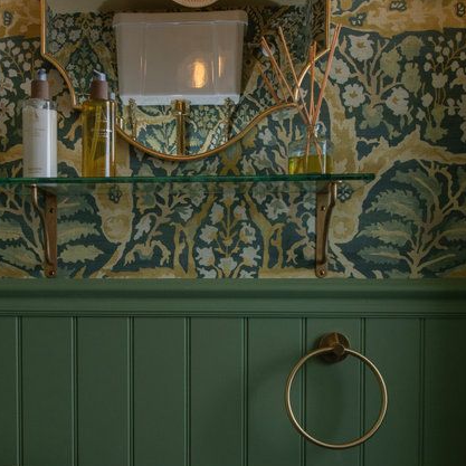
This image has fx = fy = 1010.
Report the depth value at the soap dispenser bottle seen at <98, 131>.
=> 1.76 meters
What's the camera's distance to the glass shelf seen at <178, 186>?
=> 1.82 meters
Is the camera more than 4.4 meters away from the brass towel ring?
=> No
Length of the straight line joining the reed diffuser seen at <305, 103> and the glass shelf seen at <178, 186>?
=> 0.27 meters
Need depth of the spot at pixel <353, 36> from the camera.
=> 1.81 meters
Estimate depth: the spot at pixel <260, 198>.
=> 1.83 meters
